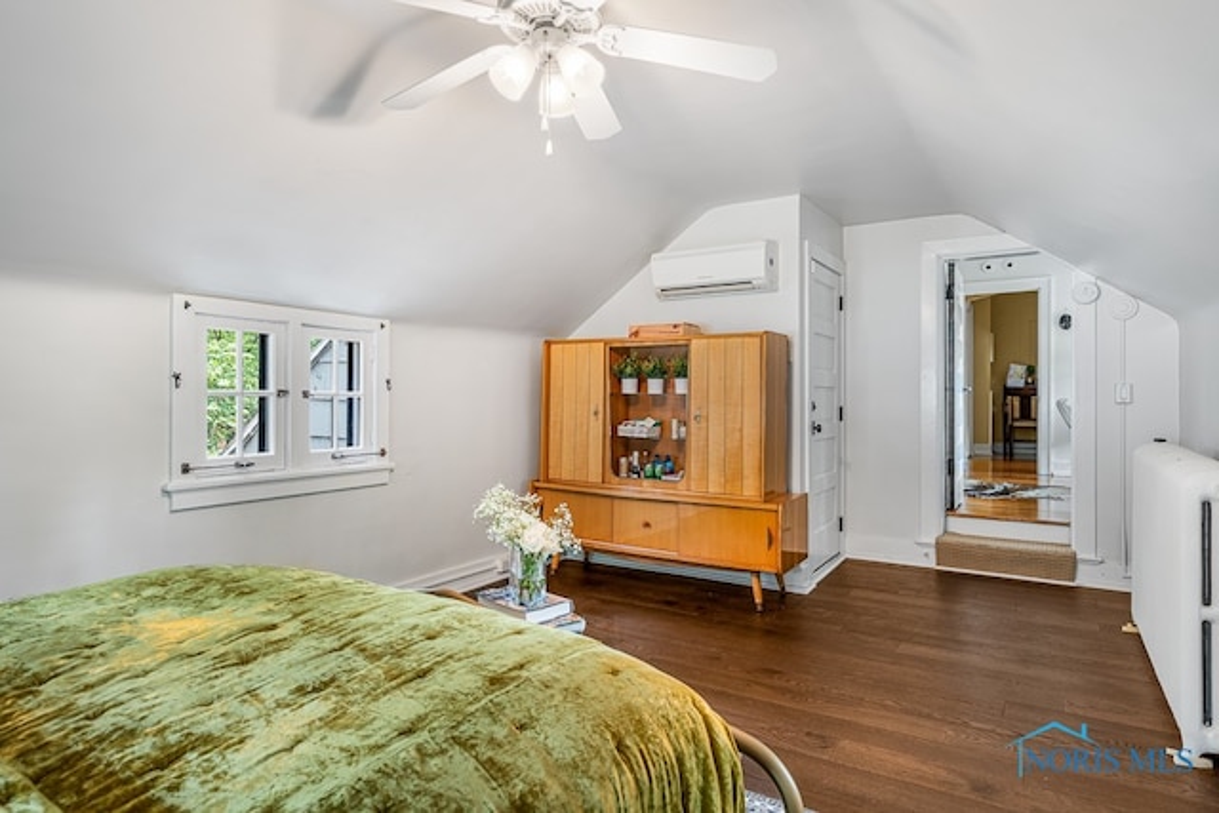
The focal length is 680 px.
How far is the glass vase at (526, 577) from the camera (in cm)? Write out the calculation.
Opposite edges: (529, 552), (528, 609)
True span ≈ 20.6 cm
Apparent span = sqrt((529 - 528)^2 + (609 - 552)^2) = 57 px
Distance = focal length * true span / apparent span = 680 * 20.6 / 57 = 245.8 cm
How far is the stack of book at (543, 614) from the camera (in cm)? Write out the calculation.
Opposite edges: (476, 594), (584, 619)
True span ≈ 39.9 cm
Apparent span = sqrt((584 - 476)^2 + (619 - 594)^2) = 111 px
Distance = focal length * true span / apparent span = 680 * 39.9 / 111 = 244.4 cm
